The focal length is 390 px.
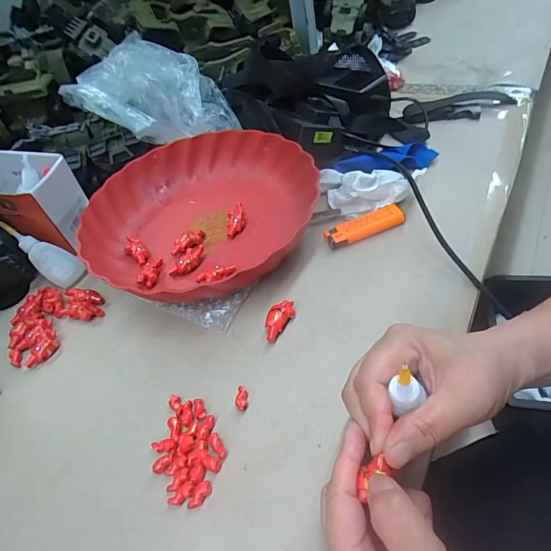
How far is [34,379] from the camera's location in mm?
345

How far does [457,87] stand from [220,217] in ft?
1.436

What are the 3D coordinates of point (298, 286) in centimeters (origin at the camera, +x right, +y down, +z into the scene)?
(2.1, 1.0, 36.2)

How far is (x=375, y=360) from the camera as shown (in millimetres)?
225

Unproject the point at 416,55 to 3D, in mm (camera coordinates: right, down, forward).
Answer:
(261, -409, 721)

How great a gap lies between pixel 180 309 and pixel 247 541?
7.76 inches

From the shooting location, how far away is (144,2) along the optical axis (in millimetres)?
708

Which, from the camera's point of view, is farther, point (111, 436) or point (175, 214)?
point (175, 214)

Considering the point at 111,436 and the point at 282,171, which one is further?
the point at 282,171

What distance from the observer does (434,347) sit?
0.227 meters

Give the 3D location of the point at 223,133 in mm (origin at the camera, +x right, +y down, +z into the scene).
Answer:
(-65, -177, 483)

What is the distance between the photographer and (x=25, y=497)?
27.9cm

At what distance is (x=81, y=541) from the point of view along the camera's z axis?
9.90 inches

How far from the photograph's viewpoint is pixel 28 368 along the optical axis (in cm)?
35.3

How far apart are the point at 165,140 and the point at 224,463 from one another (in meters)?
0.389

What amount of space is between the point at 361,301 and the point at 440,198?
16.5 cm

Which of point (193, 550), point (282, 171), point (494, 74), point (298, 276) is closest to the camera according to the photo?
point (193, 550)

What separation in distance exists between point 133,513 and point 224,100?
0.448 meters

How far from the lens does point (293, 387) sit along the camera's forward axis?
297 millimetres

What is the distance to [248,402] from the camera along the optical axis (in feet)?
0.970

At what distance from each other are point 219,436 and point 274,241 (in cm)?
20.0

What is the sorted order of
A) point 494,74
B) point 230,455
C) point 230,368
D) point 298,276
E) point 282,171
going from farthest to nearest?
point 494,74
point 282,171
point 298,276
point 230,368
point 230,455

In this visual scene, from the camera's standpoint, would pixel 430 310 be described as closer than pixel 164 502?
No
